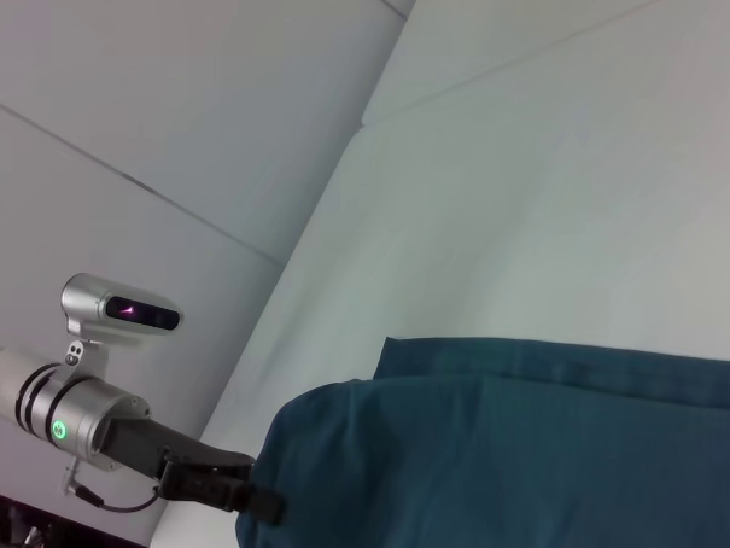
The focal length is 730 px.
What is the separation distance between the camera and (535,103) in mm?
617

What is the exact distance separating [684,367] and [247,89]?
33.97 inches

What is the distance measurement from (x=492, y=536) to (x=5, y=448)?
803 mm

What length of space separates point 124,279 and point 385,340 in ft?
1.888

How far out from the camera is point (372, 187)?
0.876 m

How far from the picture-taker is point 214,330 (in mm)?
1131

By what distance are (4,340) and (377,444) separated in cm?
68.8

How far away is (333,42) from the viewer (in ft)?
3.654

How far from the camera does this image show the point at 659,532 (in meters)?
0.323

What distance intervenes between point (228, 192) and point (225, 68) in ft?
0.593

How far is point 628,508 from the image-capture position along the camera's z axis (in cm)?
34.1

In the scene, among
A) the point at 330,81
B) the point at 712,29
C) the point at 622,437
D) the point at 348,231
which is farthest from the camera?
the point at 330,81

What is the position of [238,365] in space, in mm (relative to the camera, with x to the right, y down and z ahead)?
(-180, 130, 1043)

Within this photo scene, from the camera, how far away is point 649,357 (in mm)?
378

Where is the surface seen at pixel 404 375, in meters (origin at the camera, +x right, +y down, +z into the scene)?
(0.031, 0.081, 0.577)

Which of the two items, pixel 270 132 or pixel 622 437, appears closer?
pixel 622 437

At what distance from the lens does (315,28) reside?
1.101 metres

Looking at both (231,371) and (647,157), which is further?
(231,371)

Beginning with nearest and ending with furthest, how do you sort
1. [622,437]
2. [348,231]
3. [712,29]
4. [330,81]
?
[622,437]
[712,29]
[348,231]
[330,81]

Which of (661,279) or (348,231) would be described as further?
(348,231)

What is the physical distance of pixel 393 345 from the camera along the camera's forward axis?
0.616 metres

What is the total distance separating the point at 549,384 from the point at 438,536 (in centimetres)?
11.6

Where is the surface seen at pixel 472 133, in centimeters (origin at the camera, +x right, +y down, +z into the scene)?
(10.2, -13.3, 69.2)
